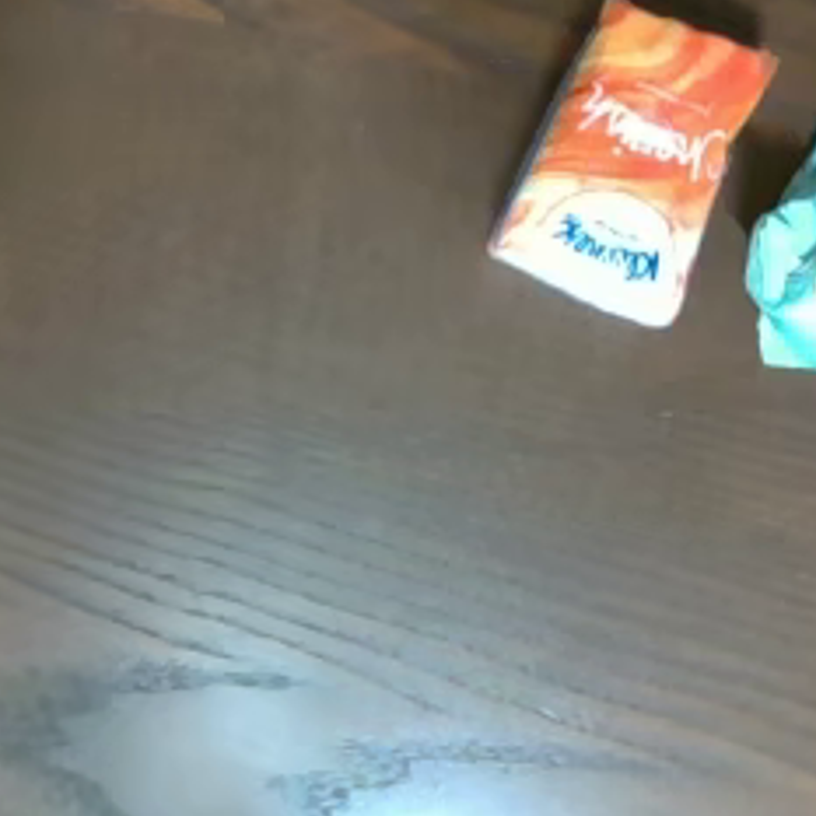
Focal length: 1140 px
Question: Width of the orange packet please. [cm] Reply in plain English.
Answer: I'd say 4.7 centimetres.

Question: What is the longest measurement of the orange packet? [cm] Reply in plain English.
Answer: Approximately 7.3 centimetres.

